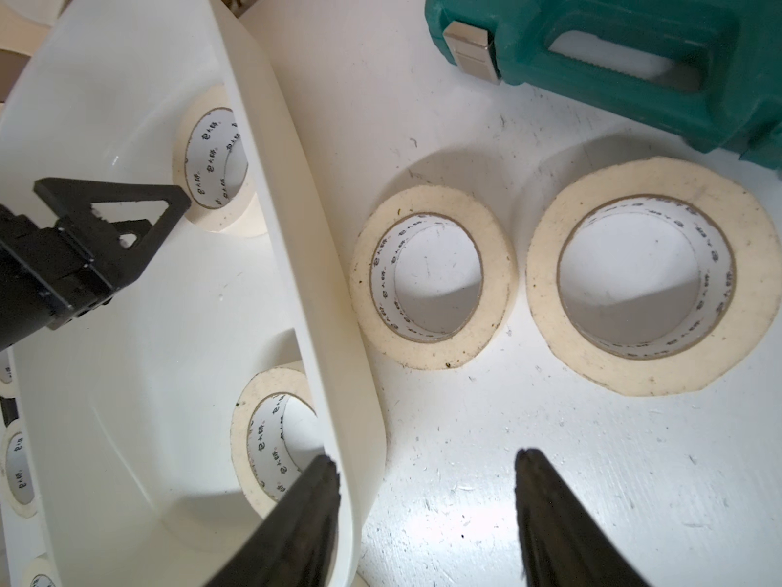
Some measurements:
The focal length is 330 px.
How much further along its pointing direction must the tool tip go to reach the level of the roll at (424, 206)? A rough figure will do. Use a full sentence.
Along the tool axis, the roll at (424, 206) sits beyond the tool tip by 15 cm.
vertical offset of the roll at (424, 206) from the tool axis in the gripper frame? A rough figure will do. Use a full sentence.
The TCP, moving up or down in gripper coordinates to center on the roll at (424, 206), needs to go 4 cm up.
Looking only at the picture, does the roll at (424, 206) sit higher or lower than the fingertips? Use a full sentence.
The roll at (424, 206) is higher in the picture.
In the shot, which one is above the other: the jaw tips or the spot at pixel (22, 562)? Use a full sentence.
The jaw tips appear above the spot at pixel (22, 562) in the shot.
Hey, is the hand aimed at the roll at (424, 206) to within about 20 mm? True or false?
false
